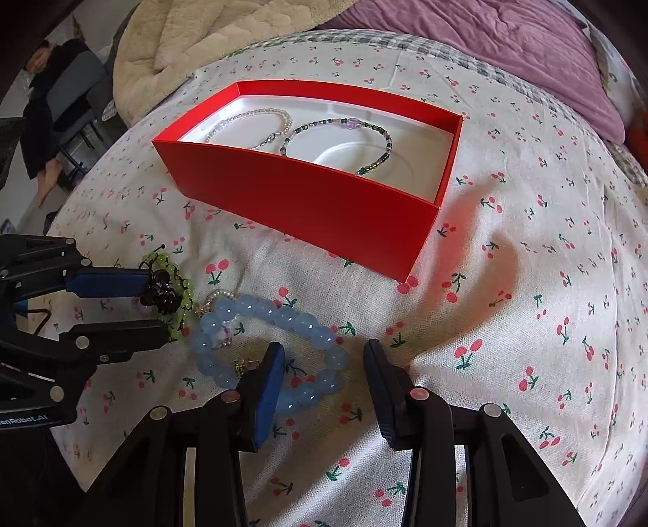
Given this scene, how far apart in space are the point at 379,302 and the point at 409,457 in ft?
0.24

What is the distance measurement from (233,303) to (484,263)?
140mm

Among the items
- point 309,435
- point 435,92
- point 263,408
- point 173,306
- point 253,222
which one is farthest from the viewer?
point 435,92

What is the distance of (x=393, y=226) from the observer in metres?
0.09

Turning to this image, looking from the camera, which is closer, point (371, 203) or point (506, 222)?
point (371, 203)

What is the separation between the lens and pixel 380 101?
0.12 metres

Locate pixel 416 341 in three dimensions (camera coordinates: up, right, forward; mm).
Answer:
(-26, 42, 107)

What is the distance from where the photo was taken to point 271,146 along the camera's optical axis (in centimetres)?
12.8

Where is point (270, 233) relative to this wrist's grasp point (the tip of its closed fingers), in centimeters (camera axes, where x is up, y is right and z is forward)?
(6.6, -3.2, 1.1)

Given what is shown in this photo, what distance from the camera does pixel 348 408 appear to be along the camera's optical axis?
10.1 centimetres

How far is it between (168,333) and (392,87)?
13.09 inches

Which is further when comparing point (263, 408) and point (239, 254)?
point (239, 254)

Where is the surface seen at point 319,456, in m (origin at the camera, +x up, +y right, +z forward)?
(-0.074, -0.002, 0.089)

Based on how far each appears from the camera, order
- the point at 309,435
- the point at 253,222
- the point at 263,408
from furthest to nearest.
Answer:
1. the point at 253,222
2. the point at 309,435
3. the point at 263,408

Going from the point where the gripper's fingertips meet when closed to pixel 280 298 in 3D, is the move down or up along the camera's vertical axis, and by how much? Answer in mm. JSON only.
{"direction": "up", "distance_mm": 30}

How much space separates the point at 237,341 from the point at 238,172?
0.09 metres

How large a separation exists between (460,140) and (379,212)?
0.505 ft

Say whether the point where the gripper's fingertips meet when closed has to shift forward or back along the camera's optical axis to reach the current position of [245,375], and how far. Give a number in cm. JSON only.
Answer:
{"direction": "back", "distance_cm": 4.0}

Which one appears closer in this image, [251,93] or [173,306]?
[173,306]

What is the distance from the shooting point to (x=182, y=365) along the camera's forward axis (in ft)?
0.37

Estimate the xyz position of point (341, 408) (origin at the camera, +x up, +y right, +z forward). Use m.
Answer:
(-0.055, 0.007, 0.102)

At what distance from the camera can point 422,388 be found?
0.258 ft

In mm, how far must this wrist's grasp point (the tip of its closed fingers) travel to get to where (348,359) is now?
21

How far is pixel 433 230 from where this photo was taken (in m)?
0.14

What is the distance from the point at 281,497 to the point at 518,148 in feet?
1.02

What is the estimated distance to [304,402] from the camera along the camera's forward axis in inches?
4.12

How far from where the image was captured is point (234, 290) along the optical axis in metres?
0.13
